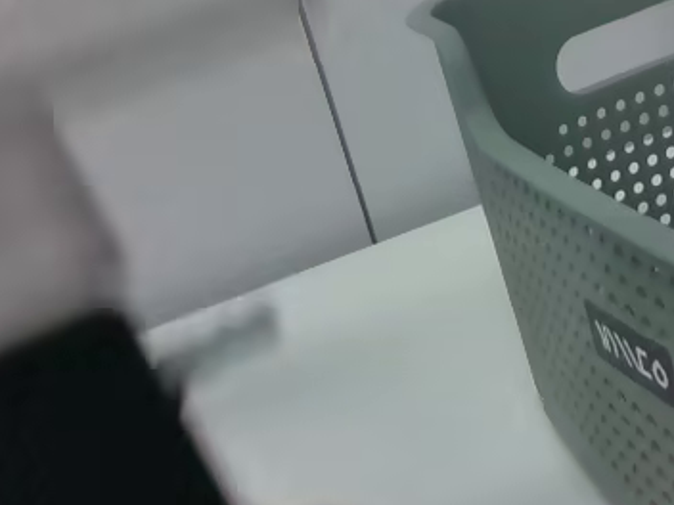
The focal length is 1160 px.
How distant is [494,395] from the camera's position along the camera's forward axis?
0.55m

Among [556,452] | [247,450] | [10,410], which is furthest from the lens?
[247,450]

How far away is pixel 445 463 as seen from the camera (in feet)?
1.68

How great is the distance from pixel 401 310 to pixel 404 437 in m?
0.14

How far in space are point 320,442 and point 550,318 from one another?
17.1 cm

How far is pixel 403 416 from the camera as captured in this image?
0.56 m

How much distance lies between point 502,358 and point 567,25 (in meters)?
0.17

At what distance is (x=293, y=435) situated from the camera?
575 mm

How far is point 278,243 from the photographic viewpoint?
788mm

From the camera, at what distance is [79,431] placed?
0.24 metres

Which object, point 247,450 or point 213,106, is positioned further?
point 213,106

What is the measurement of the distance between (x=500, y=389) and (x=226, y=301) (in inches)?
10.90

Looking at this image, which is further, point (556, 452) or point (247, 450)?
point (247, 450)

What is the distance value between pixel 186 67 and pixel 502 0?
1.005 feet

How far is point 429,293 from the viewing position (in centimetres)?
67.2

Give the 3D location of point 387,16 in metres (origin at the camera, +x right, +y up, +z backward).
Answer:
(0.033, 0.153, -0.756)

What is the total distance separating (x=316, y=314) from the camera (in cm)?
69.4

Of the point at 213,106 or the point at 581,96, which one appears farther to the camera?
the point at 213,106

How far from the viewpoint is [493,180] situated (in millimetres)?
433

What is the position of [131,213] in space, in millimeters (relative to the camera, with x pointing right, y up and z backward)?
(-131, 25, -758)

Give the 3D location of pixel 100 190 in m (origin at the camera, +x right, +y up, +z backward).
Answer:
(-0.148, 0.039, -0.748)

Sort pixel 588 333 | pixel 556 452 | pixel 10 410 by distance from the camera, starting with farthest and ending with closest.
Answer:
pixel 556 452 > pixel 588 333 > pixel 10 410

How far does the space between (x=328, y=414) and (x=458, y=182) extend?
271 millimetres
